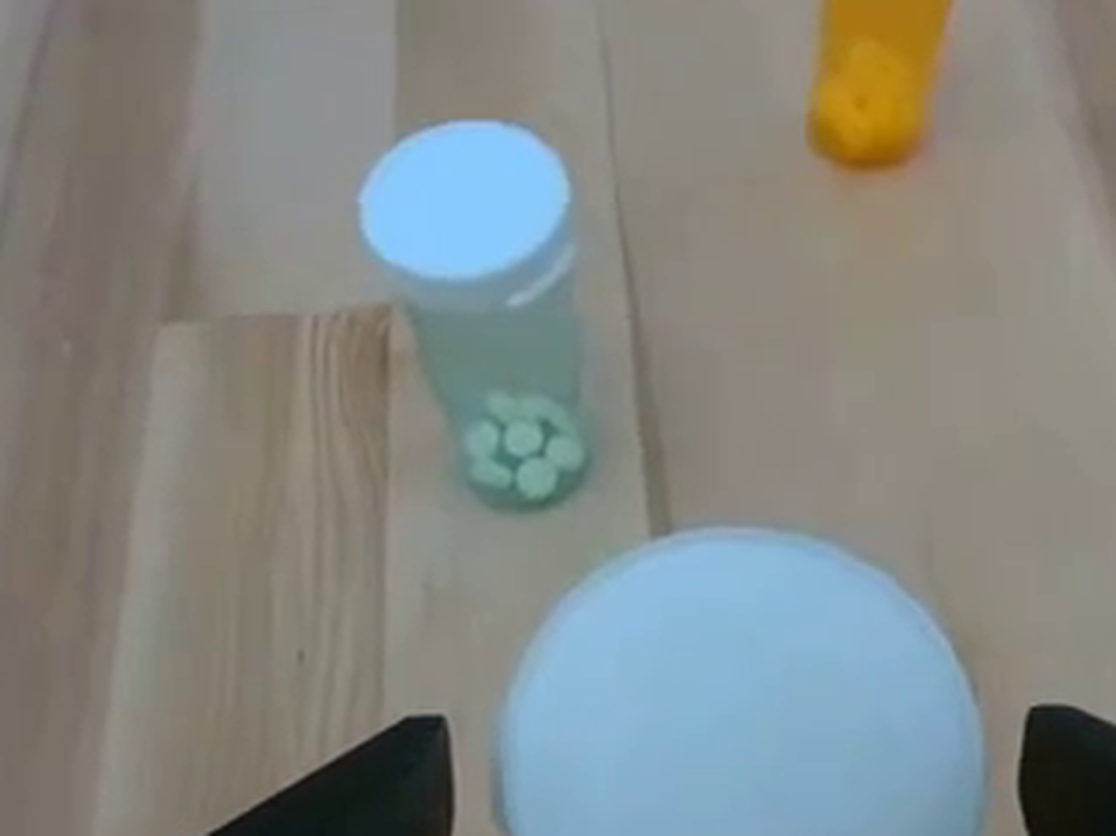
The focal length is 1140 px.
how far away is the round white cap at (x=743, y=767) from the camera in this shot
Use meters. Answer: 0.104 meters
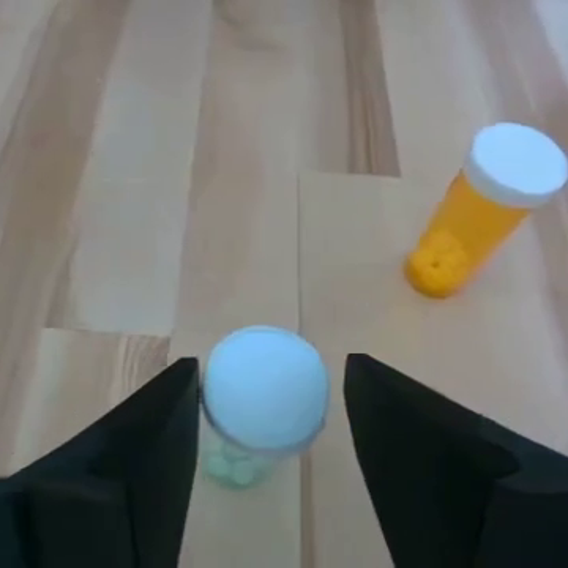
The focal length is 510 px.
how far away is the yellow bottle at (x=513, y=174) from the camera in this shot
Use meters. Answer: 0.136 meters
